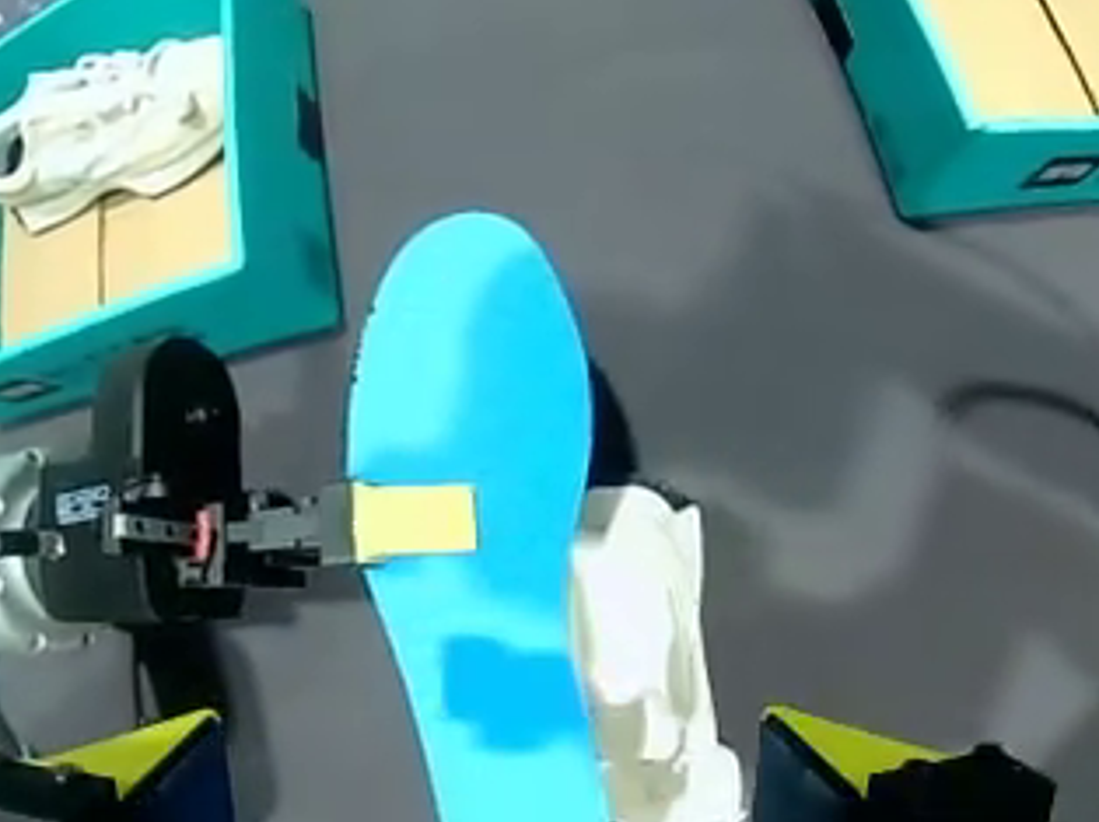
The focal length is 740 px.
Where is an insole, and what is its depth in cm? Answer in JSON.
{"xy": [470, 386], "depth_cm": 25.6}
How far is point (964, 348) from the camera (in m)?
0.420
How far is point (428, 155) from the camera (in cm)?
50.8
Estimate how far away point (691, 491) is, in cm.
46.0
